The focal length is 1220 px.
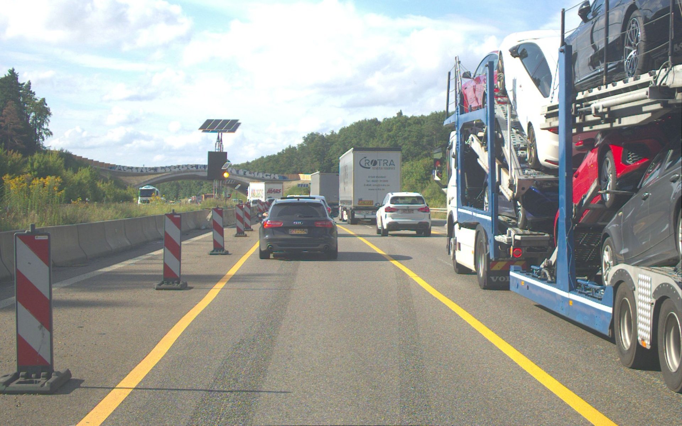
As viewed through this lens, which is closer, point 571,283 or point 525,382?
point 525,382

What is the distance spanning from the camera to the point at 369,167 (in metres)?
63.2

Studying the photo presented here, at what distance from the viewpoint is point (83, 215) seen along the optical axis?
98.0 ft

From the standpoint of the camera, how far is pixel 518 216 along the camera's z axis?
1936cm

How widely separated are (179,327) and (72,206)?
15059mm

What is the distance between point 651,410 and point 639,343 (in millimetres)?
1807

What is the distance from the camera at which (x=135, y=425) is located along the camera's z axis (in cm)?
808

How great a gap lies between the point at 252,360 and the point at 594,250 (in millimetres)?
4848

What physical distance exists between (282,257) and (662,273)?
60.1ft

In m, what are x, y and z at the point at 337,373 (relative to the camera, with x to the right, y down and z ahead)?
(-0.01, 1.42, 10.49)

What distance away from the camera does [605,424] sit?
8359 millimetres

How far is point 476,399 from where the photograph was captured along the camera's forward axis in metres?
9.14

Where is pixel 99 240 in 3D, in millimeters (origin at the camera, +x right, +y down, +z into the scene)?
(-5802, 757, 29534)

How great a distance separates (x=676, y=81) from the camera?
32.4ft

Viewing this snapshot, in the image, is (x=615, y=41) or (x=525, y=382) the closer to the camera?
(x=525, y=382)

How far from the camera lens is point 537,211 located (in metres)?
17.7

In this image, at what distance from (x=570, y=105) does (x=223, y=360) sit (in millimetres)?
5358

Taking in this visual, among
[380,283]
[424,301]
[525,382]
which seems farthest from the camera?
[380,283]

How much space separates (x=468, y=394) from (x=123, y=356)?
139 inches

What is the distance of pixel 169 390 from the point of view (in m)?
9.54

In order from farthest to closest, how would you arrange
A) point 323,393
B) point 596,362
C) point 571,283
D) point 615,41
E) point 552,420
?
point 571,283, point 615,41, point 596,362, point 323,393, point 552,420

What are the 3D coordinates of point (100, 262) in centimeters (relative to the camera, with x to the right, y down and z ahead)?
(-530, 120, 2706)

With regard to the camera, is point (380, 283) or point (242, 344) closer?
point (242, 344)
